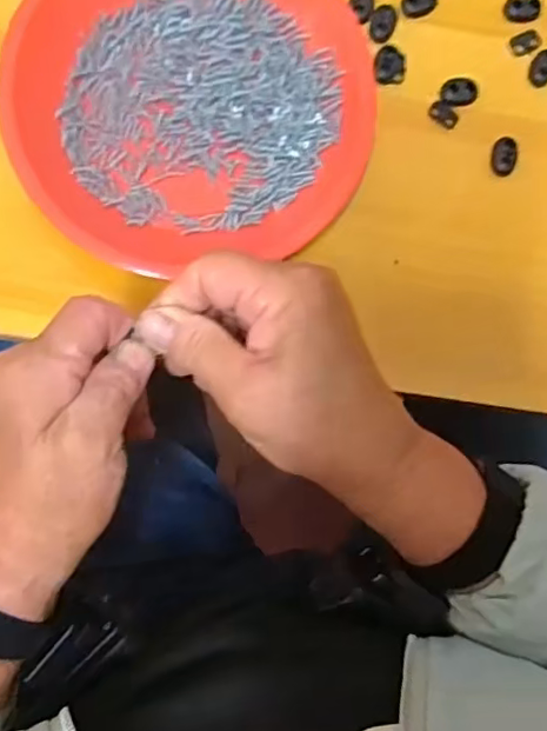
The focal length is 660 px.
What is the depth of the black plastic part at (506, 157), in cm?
38.0
